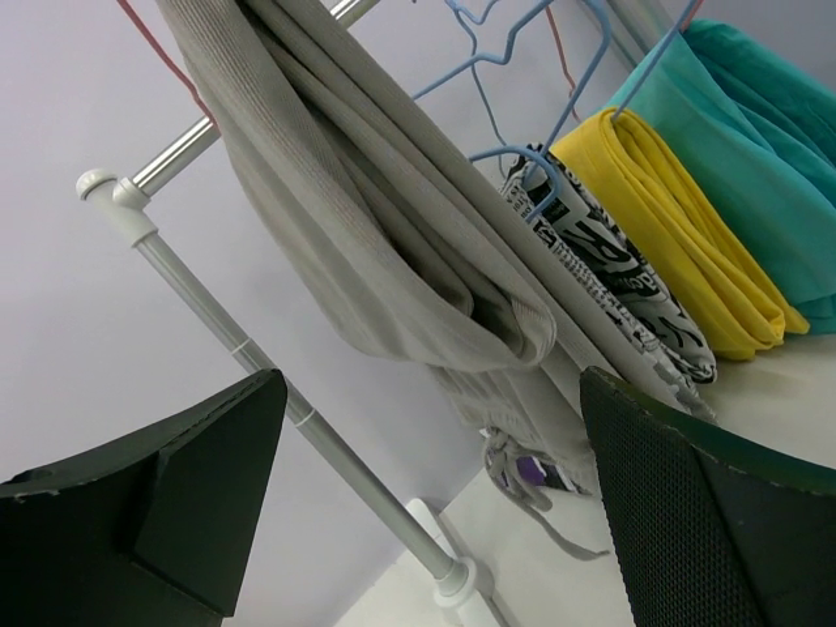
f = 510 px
Prompt: What distance separates the teal garment at 753,137 from the camera?
Response: approx. 34.9 cm

Prompt: In the real world, how long is the yellow garment at 625,163?
Response: approx. 23.8 cm

